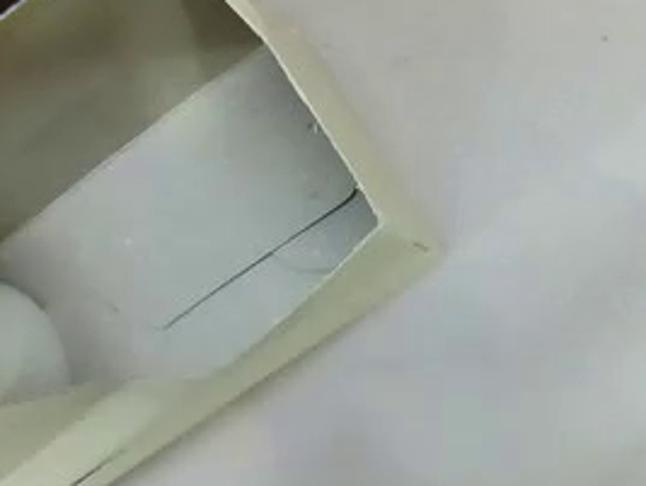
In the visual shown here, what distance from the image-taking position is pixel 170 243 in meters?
0.26

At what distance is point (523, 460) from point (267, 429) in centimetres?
7.3

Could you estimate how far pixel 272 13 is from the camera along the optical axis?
262mm

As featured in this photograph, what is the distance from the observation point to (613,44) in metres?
0.23

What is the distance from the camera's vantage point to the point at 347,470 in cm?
24.1

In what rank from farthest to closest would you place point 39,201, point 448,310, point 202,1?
point 39,201
point 448,310
point 202,1

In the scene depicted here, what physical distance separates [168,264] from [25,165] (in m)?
0.05

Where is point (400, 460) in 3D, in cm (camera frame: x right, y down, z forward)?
(2.1, 6.0, 23.7)

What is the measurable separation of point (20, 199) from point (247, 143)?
7.2cm

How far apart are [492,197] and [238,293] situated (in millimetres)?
78

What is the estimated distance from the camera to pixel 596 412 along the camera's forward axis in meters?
0.23

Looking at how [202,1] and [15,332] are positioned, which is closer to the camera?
[202,1]

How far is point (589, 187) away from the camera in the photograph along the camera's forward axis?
0.760ft

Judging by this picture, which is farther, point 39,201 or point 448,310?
point 39,201

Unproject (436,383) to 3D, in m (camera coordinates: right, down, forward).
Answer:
(0.031, 0.038, 0.237)

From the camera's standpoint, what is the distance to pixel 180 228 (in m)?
0.26

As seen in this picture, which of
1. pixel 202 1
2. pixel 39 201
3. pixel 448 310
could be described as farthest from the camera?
pixel 39 201

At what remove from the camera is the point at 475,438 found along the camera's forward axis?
0.23 m

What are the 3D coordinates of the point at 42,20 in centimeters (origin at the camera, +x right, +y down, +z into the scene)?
(-6.4, -5.0, 18.8)

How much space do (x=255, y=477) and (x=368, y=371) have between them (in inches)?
1.81

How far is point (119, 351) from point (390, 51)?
120mm

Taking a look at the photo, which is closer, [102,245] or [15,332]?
[15,332]

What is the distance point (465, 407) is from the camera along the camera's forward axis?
0.23 metres
